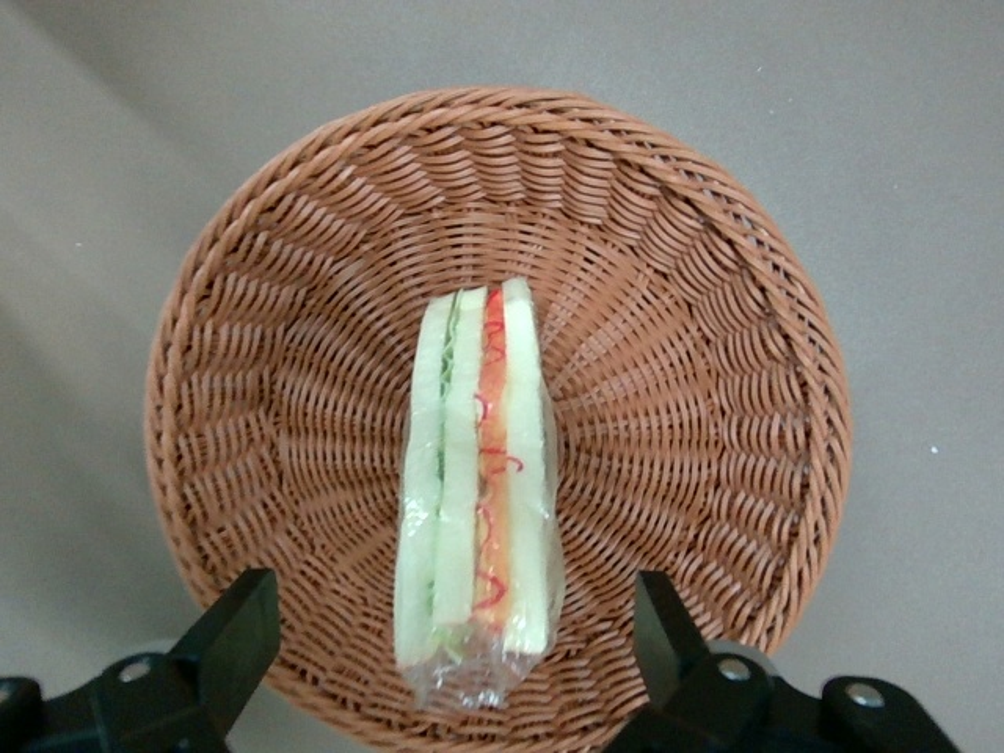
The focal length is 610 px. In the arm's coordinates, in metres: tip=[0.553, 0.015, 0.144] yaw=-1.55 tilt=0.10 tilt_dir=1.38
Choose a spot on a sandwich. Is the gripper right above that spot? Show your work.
Sandwich: pixel (479, 485)
Where the gripper would land: (477, 532)
Gap right in the picture: about -0.002 m
Gap up in the picture: about 0.011 m
Picture right, in the arm's axes = (cos(yaw), sin(yaw)) = (cos(-1.55), sin(-1.55)) = (0.021, -1.000)
Picture up, in the arm's axes = (-sin(yaw), cos(yaw)) = (1.000, 0.021)
Move = gap right * picture right + gap up * picture up = -0.002 * (0.021, -1.000) + 0.011 * (1.000, 0.021) = (0.011, 0.002) m
New position = tip + move = (0.553, 0.015) + (0.011, 0.002) = (0.564, 0.017) m
Distance to move = sqrt(0.011^2 + 0.002^2) = 0.011 m
Lined up (within 0.02 m)? 0.011 < 0.02, so yes
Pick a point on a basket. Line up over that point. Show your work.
Basket: pixel (283, 391)
Where the gripper would land: (477, 532)
Gap right in the picture: about -0.109 m
Gap up in the picture: about 0.029 m
Picture right, in the arm's axes = (cos(yaw), sin(yaw)) = (cos(-1.55), sin(-1.55)) = (0.021, -1.000)
Picture up, in the arm's axes = (-sin(yaw), cos(yaw)) = (1.000, 0.021)
Move = gap right * picture right + gap up * picture up = -0.109 * (0.021, -1.000) + 0.029 * (1.000, 0.021) = (0.027, 0.110) m
New position = tip + move = (0.553, 0.015) + (0.027, 0.110) = (0.580, 0.125) m
Distance to move = sqrt(0.027^2 + 0.110^2) = 0.113 m
Already lined up (within 0.02 m)? 0.113 >= 0.02, so no
